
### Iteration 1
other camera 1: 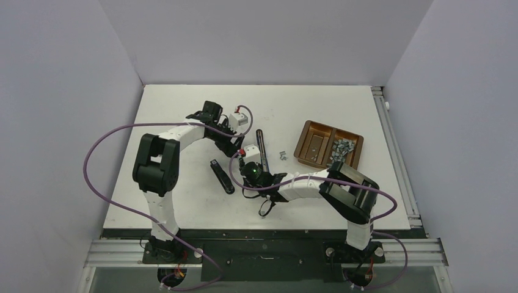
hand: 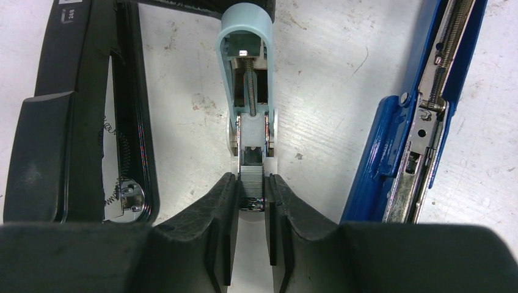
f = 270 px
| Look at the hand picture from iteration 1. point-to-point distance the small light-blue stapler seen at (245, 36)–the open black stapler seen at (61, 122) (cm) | 8.5 |
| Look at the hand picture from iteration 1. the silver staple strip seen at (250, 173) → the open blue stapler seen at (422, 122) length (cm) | 9.1 |

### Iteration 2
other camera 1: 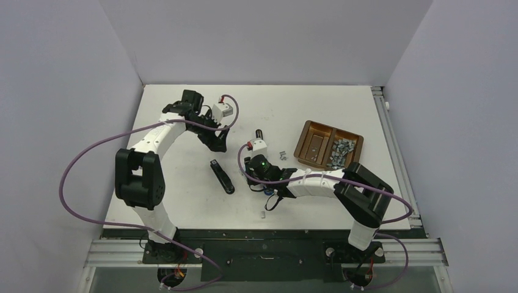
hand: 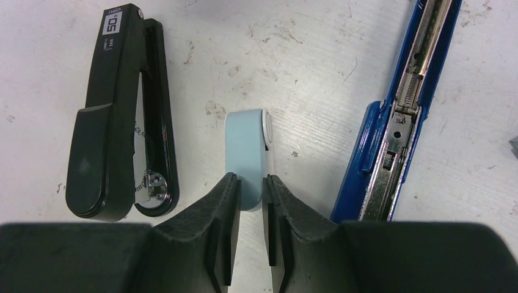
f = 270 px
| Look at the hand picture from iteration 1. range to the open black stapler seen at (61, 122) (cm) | 11.0 |
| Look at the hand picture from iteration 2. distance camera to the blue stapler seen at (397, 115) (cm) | 15.1 |
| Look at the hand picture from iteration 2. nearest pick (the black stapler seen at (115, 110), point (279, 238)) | point (279, 238) |
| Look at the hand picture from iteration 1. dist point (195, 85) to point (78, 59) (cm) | 6.4 |
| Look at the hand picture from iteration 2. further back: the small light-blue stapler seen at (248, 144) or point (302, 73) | point (302, 73) |
